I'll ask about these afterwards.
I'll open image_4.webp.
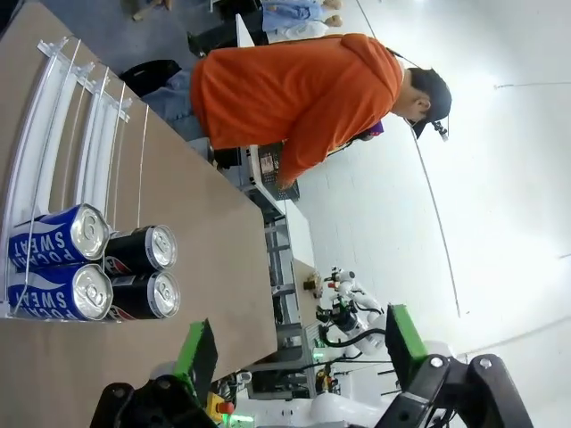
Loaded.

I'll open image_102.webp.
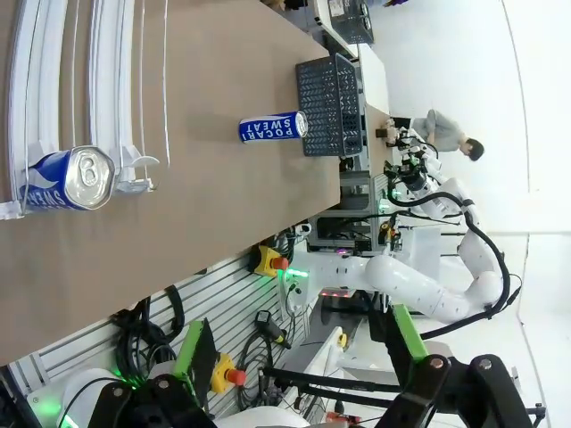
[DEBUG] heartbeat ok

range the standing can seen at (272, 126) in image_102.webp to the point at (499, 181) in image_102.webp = 4088 mm
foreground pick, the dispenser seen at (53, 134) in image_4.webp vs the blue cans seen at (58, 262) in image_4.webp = the blue cans
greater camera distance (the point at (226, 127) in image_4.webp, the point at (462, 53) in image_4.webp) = the point at (462, 53) in image_4.webp
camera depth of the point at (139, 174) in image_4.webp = 574 mm
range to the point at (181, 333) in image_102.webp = 678 mm
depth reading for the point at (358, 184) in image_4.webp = 4734 mm
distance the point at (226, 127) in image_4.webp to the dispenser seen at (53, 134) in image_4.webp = 736 mm
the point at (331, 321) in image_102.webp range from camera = 3752 mm
